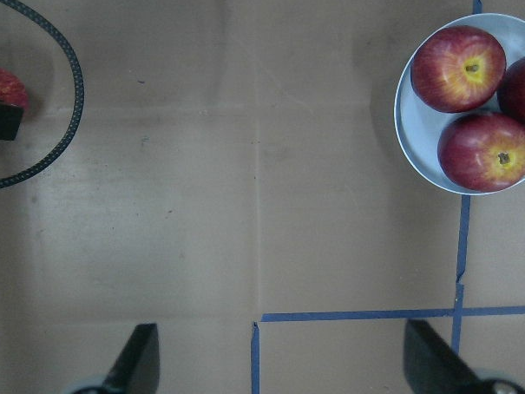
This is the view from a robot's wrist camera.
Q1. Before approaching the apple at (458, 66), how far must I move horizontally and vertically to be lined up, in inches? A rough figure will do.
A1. Right: 7 inches and up: 6 inches

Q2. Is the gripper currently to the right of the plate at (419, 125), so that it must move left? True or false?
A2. False

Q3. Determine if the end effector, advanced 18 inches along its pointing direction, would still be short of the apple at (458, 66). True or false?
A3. False

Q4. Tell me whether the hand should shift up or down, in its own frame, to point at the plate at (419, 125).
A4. Up

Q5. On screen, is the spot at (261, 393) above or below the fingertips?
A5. Below

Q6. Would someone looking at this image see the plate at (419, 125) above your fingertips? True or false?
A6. True

